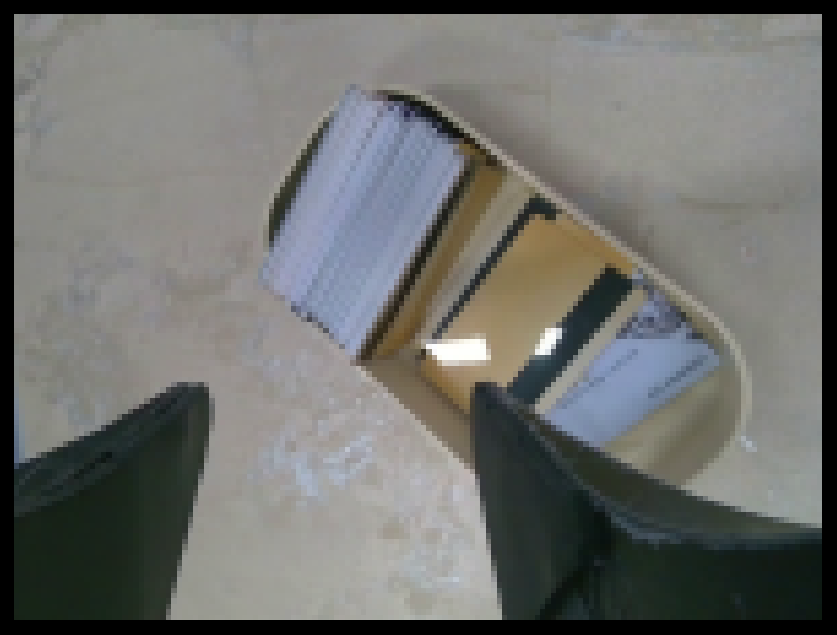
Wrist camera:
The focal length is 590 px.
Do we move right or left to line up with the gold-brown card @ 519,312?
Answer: right
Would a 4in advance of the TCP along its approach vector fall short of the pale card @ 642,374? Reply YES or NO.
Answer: NO
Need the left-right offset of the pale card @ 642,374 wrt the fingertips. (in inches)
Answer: right by 4
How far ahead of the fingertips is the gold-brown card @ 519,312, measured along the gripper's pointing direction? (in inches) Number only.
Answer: 3
